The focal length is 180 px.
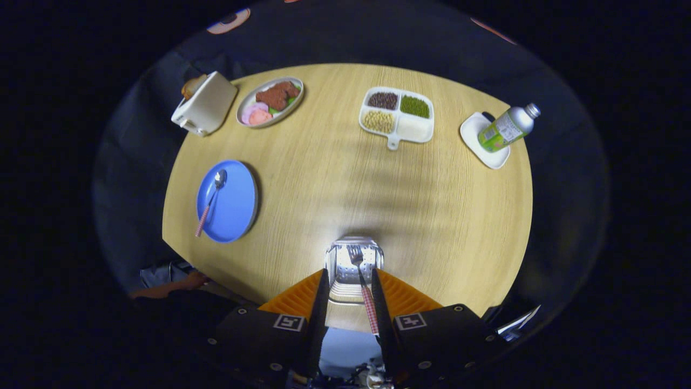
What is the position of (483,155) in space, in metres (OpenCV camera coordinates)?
(0.290, -0.114, 0.291)

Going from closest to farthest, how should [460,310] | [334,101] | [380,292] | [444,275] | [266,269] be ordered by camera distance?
[460,310] → [380,292] → [444,275] → [266,269] → [334,101]

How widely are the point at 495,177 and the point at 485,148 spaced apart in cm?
7.6

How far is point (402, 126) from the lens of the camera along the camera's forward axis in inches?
12.48

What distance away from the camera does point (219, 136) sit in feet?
1.253

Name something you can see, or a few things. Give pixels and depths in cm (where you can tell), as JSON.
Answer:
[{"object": "wire cutlery holder", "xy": [353, 259]}, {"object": "small white dish", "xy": [494, 159], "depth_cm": 28.6}, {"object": "metal bottle", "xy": [507, 128]}, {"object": "white toaster", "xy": [205, 104]}, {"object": "blue plate", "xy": [231, 205], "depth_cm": 33.4}, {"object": "white four-compartment tray", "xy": [397, 116], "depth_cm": 32.1}]

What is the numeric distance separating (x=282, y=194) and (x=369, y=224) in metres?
0.181

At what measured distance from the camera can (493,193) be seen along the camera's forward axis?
0.280 m

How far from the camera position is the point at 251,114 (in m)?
0.358

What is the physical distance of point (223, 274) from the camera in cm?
32.1

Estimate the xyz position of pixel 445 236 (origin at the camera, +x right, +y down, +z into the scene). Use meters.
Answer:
(0.173, 0.072, 0.283)

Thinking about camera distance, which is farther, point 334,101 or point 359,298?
point 334,101

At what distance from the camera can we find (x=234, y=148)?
36.7cm

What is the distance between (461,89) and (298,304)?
24.41 inches

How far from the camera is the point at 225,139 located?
1.236 feet

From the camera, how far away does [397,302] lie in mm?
89

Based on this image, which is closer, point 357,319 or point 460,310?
point 460,310

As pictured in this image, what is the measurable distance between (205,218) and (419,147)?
1.676 ft
